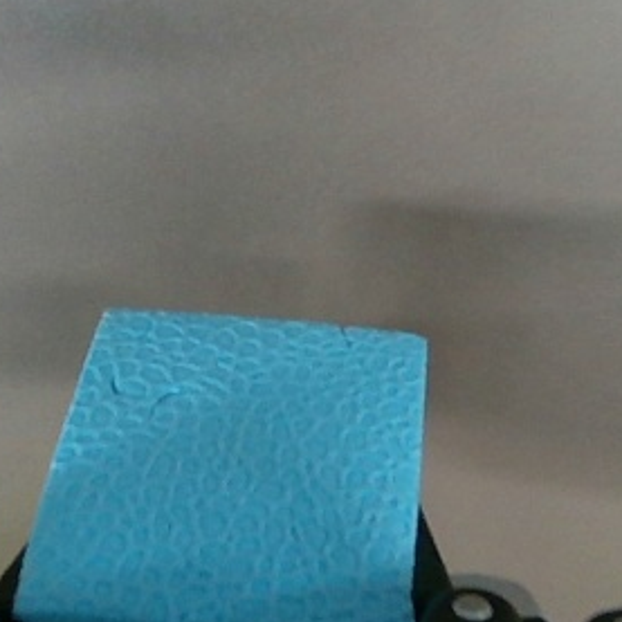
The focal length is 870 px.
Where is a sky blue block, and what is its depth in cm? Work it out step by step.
Location: (216, 575)
Edges: (34, 523), (413, 542)
Size in pixels = sqrt((413 - 34)^2 + (542 - 523)^2) = 379 px
True size: about 5.4 cm
Depth = focal length * true size / size in pixels = 870 * 5.4 / 379 = 12.4 cm
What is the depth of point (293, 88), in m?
0.207
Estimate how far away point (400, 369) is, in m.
0.145
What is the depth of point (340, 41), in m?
0.200
